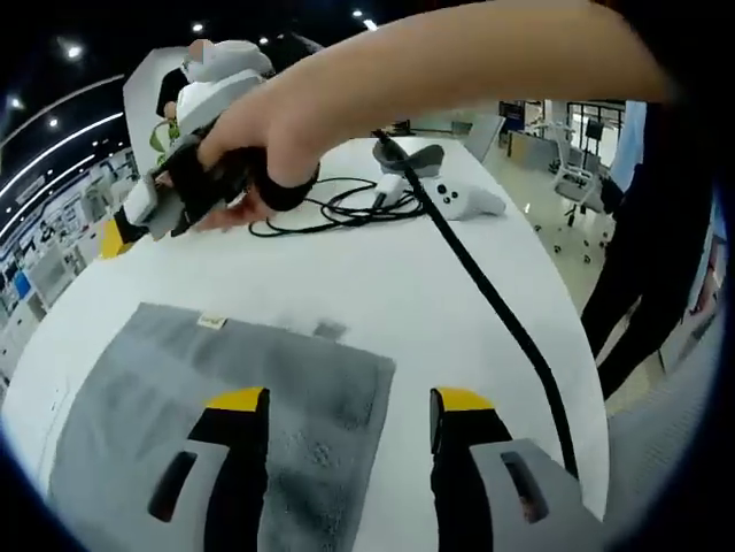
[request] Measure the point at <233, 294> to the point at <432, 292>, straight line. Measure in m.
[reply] 0.211 meters.
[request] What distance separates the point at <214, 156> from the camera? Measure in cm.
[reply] 11.5 centimeters.
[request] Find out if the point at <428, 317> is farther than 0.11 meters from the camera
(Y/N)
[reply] Y.
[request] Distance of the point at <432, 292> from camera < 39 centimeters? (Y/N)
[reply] Y.
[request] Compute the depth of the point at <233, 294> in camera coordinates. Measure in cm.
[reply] 24.6 centimeters.
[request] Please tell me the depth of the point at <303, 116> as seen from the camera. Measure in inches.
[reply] 3.3 inches.
